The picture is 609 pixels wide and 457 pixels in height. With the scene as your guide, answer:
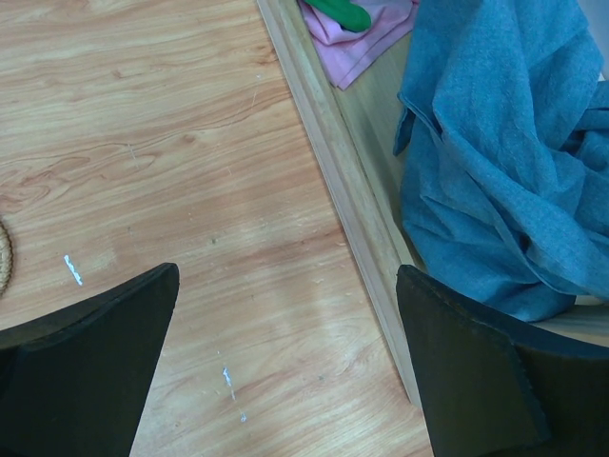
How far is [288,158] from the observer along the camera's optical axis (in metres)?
0.31

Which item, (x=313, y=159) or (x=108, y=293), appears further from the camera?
(x=313, y=159)

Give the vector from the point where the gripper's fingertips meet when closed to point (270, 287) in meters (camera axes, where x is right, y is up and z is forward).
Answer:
(-0.018, -0.029, 0.145)

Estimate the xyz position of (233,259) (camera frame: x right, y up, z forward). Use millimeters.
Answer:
(-54, -26, 294)

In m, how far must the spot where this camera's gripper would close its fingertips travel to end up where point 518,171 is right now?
0.14

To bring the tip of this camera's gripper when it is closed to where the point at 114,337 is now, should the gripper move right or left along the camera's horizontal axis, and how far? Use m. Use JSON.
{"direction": "left", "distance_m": 0.044}

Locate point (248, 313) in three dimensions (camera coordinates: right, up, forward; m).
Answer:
(-0.041, -0.068, 0.288)

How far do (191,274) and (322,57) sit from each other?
207 mm

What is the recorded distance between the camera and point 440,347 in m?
0.10

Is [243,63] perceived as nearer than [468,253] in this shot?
No

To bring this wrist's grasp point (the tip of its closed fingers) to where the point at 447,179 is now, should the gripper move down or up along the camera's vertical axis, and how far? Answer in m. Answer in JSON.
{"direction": "up", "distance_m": 0.048}

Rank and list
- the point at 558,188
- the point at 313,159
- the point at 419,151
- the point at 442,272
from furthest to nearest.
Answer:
the point at 313,159
the point at 442,272
the point at 419,151
the point at 558,188

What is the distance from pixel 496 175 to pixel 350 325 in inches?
6.23

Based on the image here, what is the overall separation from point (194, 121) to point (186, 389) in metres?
0.21

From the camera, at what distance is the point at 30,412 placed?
7.0 cm

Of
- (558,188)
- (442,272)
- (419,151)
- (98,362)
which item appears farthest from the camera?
(442,272)

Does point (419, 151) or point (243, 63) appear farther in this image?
point (243, 63)

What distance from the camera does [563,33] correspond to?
0.844 ft

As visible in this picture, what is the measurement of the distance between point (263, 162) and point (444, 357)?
9.41 inches

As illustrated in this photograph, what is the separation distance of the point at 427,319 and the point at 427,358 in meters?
0.01

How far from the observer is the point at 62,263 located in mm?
280

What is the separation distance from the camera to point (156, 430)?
267mm

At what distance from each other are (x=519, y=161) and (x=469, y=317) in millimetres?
140

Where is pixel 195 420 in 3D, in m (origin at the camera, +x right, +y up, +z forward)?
(-0.078, -0.143, 0.271)

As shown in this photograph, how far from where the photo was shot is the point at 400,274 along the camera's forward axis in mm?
149

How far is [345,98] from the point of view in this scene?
0.32 metres

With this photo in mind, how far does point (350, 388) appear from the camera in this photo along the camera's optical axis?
0.29m
